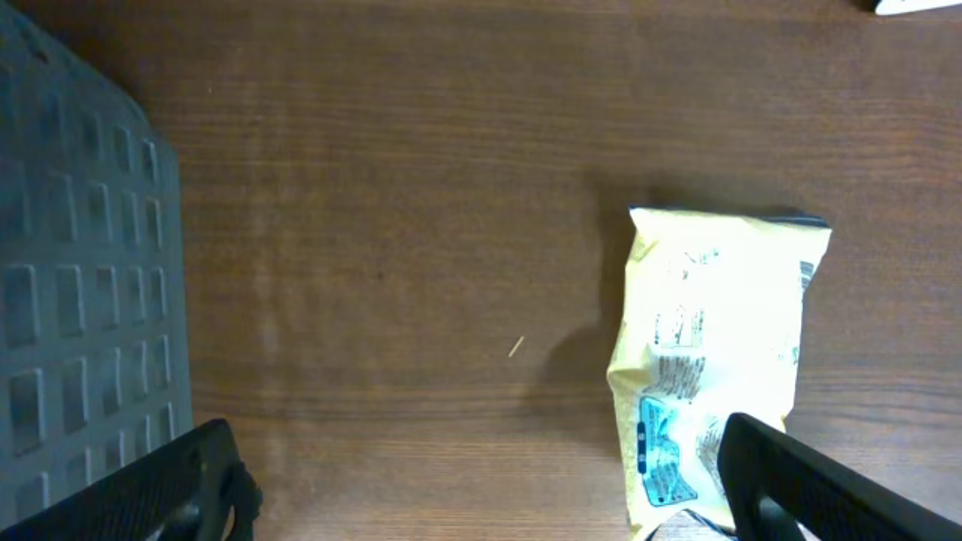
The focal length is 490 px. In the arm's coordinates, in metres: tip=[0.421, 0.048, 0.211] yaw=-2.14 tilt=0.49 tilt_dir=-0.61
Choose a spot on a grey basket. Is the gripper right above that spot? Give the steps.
Grey basket: pixel (95, 377)
Spot straight below the gripper: (473, 334)
Error right in the image ≈ -0.170 m
Error up in the image ≈ -0.013 m
Image right, in the arm's axes = (cos(yaw), sin(yaw)) = (cos(-2.14), sin(-2.14)) = (-0.539, -0.842)
Image up, in the arm's axes = (-sin(yaw), cos(yaw)) = (0.842, -0.539)
Move = error right × image right + error up × image up = -0.170 × (-0.539, -0.842) + (-0.013) × (0.842, -0.539) = (0.081, 0.150) m
New position = tip + move = (0.421, 0.048) + (0.081, 0.150) = (0.502, 0.198) m
Length of the move = √(0.081² + 0.150²) = 0.170 m
Lined up (within 0.02 m)? 0.170 ≥ 0.02, so no
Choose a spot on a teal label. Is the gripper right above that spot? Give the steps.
Teal label: pixel (669, 490)
Spot straight below the gripper: (473, 334)
Error right in the image ≈ 0.110 m
Error up in the image ≈ -0.081 m
Image right, in the arm's axes = (cos(yaw), sin(yaw)) = (cos(-2.14), sin(-2.14)) = (-0.539, -0.842)
Image up, in the arm's axes = (-sin(yaw), cos(yaw)) = (0.842, -0.539)
Move = error right × image right + error up × image up = 0.110 × (-0.539, -0.842) + (-0.081) × (0.842, -0.539) = (-0.127, -0.049) m
New position = tip + move = (0.421, 0.048) + (-0.127, -0.049) = (0.294, -0.001) m
Length of the move = √((-0.127)² + (-0.049)²) = 0.136 m
Lined up (within 0.02 m)? 0.136 ≥ 0.02, so no
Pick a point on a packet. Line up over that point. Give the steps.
Packet: pixel (719, 269)
Spot straight below the gripper: (473, 334)
Error right in the image ≈ 0.147 m
Error up in the image ≈ 0.043 m
Image right, in the arm's axes = (cos(yaw), sin(yaw)) = (cos(-2.14), sin(-2.14)) = (-0.539, -0.842)
Image up, in the arm's axes = (-sin(yaw), cos(yaw)) = (0.842, -0.539)
Move = error right × image right + error up × image up = 0.147 × (-0.539, -0.842) + 0.043 × (0.842, -0.539) = (-0.043, -0.147) m
New position = tip + move = (0.421, 0.048) + (-0.043, -0.147) = (0.378, -0.099) m
Length of the move = √((-0.043)² + (-0.147)²) = 0.153 m
Lined up to begin with (within 0.02 m)? 0.153 ≥ 0.02, so no
